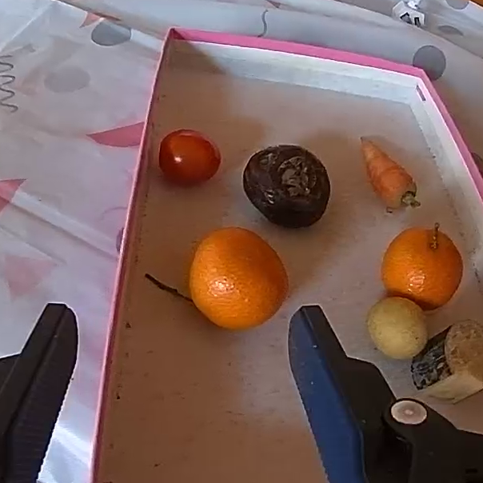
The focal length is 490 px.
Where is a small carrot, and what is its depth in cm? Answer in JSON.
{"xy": [387, 174], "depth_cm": 25.5}
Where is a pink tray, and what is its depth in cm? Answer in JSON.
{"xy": [345, 65], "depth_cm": 32.5}
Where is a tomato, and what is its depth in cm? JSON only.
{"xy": [189, 157], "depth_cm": 24.3}
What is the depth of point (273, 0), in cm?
42.9
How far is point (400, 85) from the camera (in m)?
0.327
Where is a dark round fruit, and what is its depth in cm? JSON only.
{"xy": [287, 186], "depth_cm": 23.1}
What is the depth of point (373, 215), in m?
0.255
